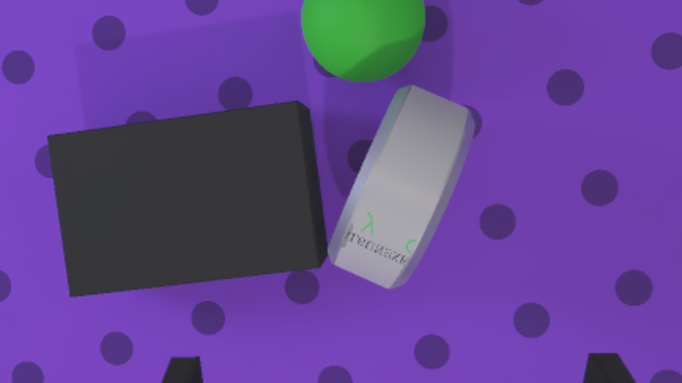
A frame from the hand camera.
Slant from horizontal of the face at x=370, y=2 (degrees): 8
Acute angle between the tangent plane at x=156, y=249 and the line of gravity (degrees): 90
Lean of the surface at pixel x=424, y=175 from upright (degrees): 79
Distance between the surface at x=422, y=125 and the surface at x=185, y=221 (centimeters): 11.7
